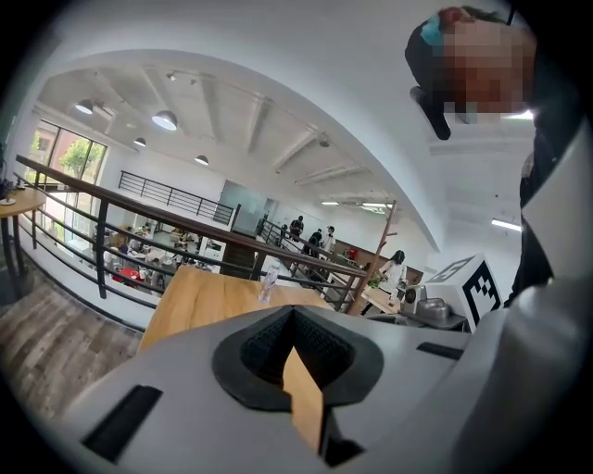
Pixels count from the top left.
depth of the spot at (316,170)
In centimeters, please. It's roughly 443.0 cm from the lens.
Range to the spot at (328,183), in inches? Its depth is about 186.9 in.
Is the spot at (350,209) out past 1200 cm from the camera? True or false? false
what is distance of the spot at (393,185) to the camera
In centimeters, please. The camera is 125.0 cm from the spot at (393,185).
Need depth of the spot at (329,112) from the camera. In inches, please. Approximately 30.2 in.
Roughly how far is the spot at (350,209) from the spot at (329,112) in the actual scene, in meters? Looks like 5.126 m.
